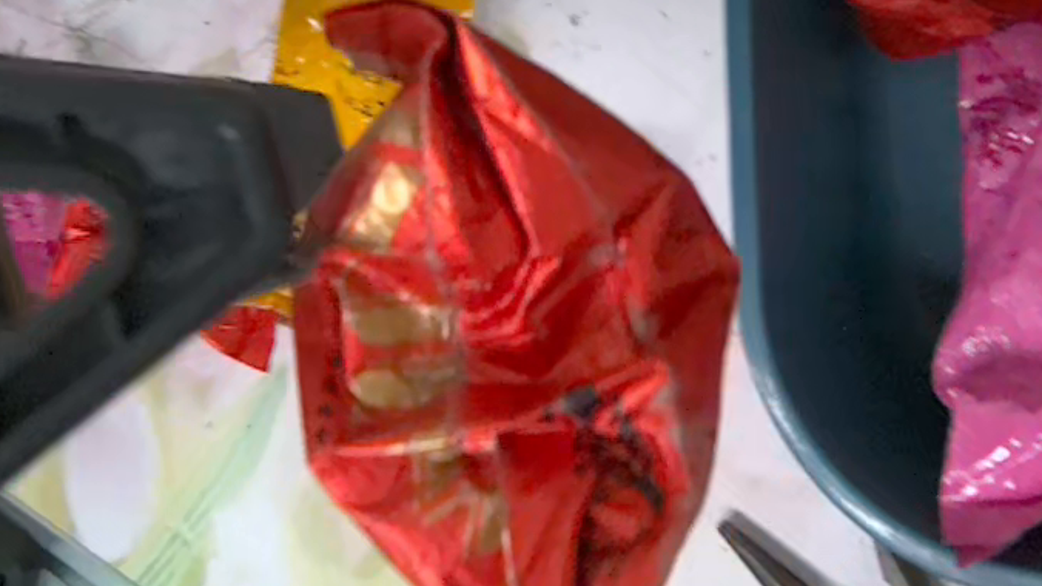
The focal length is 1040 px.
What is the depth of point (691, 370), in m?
0.092
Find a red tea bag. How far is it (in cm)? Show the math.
Location: (514, 307)
Edge pixels: (301, 390), (714, 437)
Size in the image = √((714 - 301)² + (437 - 390)²) = 416 px
Real size ≈ 3.8 cm
Distance from the camera = focal length × real size / size in the image = 1040 × 3.8 / 416 = 9.5 cm
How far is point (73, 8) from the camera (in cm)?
42.7
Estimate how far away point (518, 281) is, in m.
0.092
